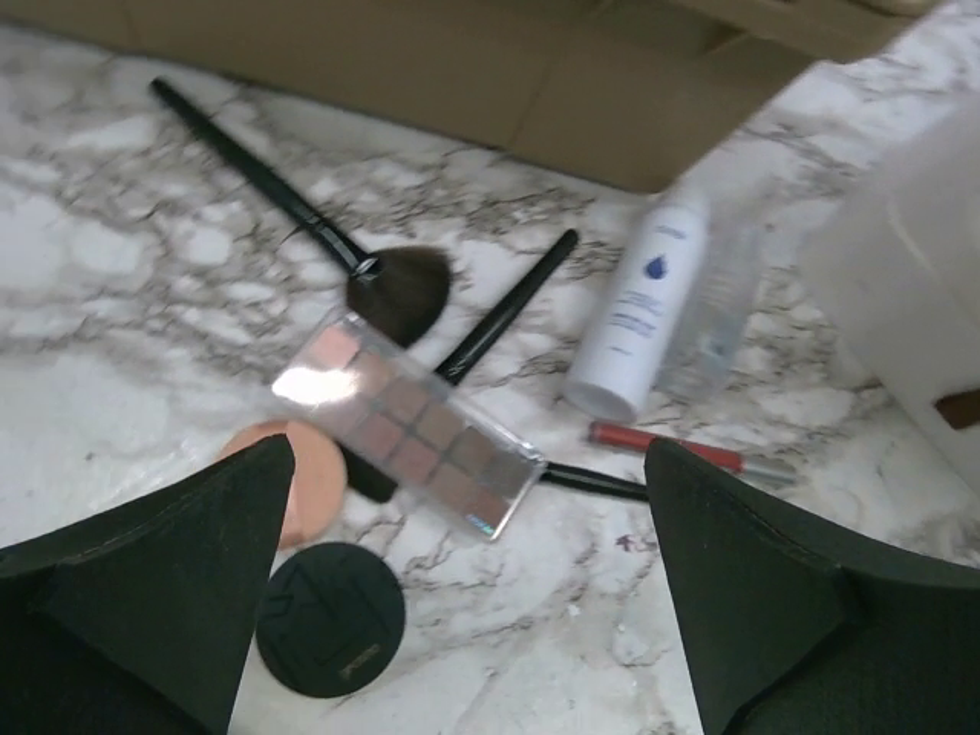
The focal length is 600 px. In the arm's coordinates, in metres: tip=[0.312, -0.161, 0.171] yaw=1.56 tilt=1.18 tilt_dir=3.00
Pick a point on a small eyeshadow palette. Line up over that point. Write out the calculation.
Small eyeshadow palette: at (352, 383)
Spot straight below the gripper: (383, 500)
Error right in the image: about -0.019 m
Error up in the image: about 0.054 m
Image right, in the arm's axes = (cos(yaw), sin(yaw)) = (cos(1.56), sin(1.56)) = (0.011, 1.000)
Image up, in the arm's axes = (-sin(yaw), cos(yaw)) = (-1.000, 0.011)
Move = error right * image right + error up * image up = -0.019 * (0.011, 1.000) + 0.054 * (-1.000, 0.011) = (-0.054, -0.018) m
Target = tip + move = (0.312, -0.161) + (-0.054, -0.018) = (0.258, -0.179) m
Distance to move = sqrt((-0.054)^2 + (-0.018)^2) = 0.057 m
Already lined up (within 0.02 m)? 0.057 >= 0.02, so no
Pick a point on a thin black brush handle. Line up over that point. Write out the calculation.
Thin black brush handle: at (342, 248)
Spot straight below the gripper: (383, 500)
Error right in the image: about -0.028 m
Error up in the image: about 0.127 m
Image right, in the arm's axes = (cos(yaw), sin(yaw)) = (cos(1.56), sin(1.56)) = (0.011, 1.000)
Image up, in the arm's axes = (-sin(yaw), cos(yaw)) = (-1.000, 0.011)
Move = error right * image right + error up * image up = -0.028 * (0.011, 1.000) + 0.127 * (-1.000, 0.011) = (-0.127, -0.027) m
Target = tip + move = (0.312, -0.161) + (-0.127, -0.027) = (0.185, -0.188) m
Distance to move = sqrt((-0.127)^2 + (-0.027)^2) = 0.130 m
Already lined up (within 0.02 m)? 0.130 >= 0.02, so no
